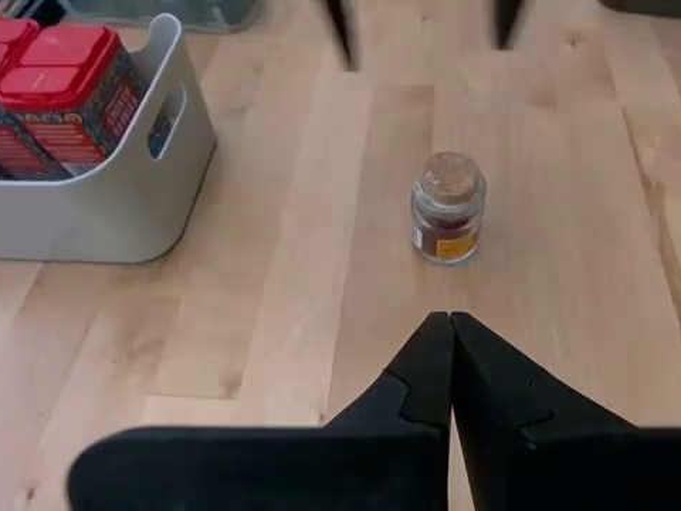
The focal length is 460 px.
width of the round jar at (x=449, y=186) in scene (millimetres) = 38
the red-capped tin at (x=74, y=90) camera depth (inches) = 9
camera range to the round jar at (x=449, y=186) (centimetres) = 23
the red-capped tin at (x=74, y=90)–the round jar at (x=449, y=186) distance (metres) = 0.20
